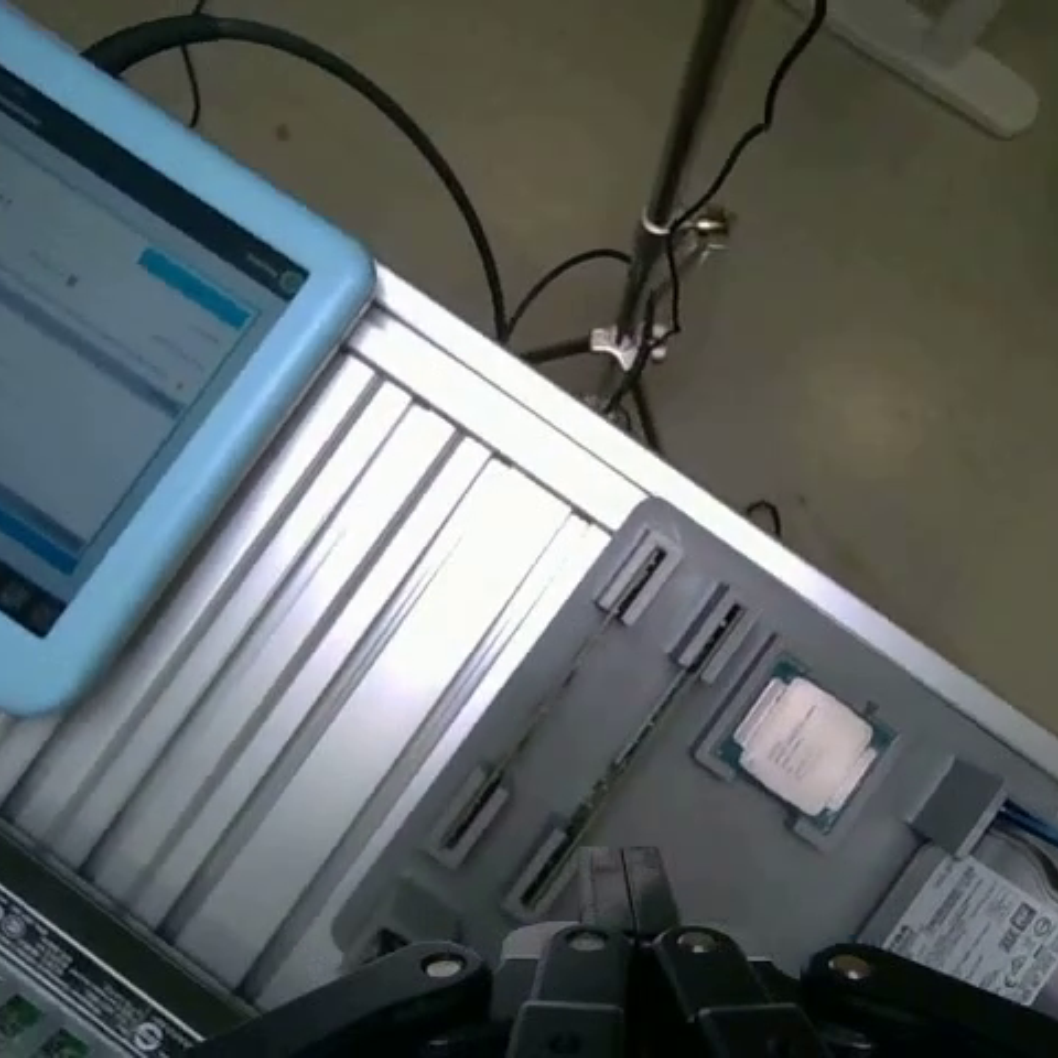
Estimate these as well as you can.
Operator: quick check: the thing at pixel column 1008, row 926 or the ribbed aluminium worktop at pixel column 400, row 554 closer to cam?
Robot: thing at pixel column 1008, row 926
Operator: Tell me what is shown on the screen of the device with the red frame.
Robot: The device's frame is light blue, not red.
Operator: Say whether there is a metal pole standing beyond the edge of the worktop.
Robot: Yes, there is a metal pole.
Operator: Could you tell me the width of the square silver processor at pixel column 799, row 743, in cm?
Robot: 5.1
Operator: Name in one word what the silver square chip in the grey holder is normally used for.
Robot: Computing
